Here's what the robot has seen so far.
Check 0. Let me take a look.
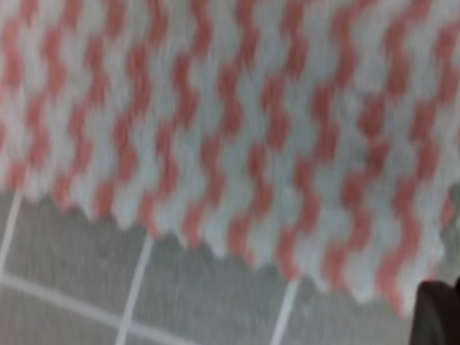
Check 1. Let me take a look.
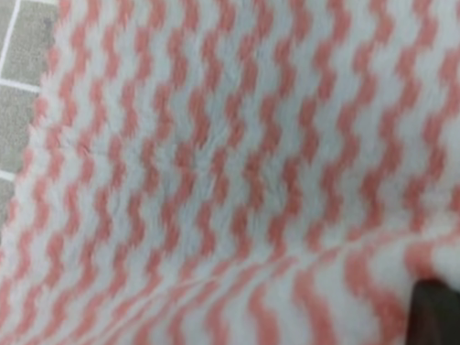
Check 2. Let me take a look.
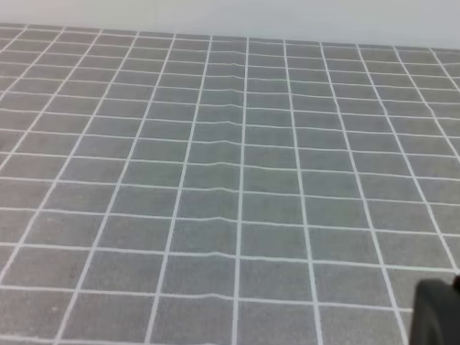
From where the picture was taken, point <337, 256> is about 36.2 cm away.
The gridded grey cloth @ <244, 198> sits 41.4 cm from the camera.
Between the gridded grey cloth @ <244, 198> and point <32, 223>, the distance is 14.9 cm.
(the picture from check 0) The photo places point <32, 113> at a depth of 18.9 cm.
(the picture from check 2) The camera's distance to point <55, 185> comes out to 41.5 cm.
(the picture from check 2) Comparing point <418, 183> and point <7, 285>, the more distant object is point <418, 183>.
